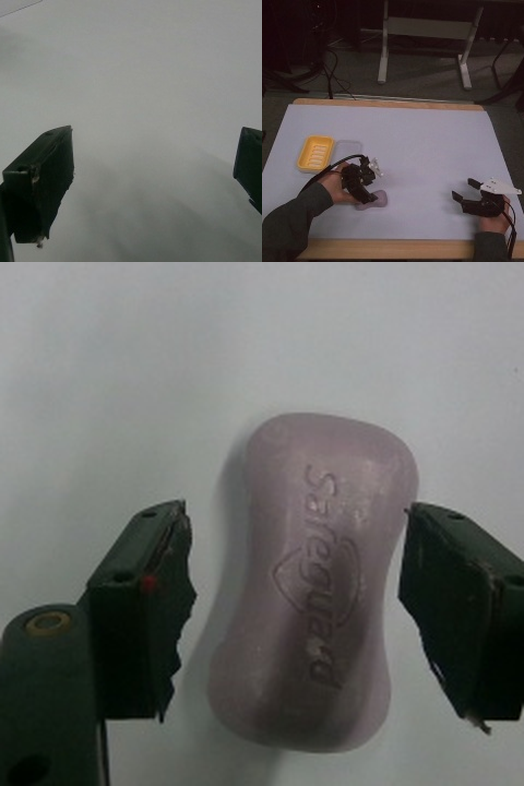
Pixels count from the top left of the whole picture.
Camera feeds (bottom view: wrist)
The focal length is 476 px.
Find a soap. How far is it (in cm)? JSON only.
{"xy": [315, 590], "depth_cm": 12.3}
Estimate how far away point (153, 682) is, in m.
0.077
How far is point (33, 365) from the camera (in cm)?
15.8
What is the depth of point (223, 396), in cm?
15.8
